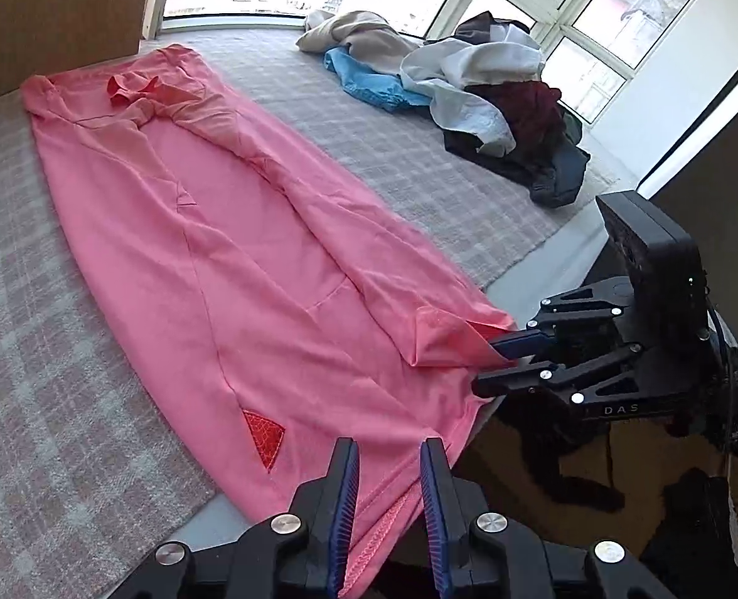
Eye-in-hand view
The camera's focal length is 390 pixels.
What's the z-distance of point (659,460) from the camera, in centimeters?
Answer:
The depth is 85 cm.
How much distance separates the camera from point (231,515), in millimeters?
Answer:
Approximately 163 mm.
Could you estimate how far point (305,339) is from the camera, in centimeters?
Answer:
Roughly 23 cm.
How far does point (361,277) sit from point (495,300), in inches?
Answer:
It's about 5 in.
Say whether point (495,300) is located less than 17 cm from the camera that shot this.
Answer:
no
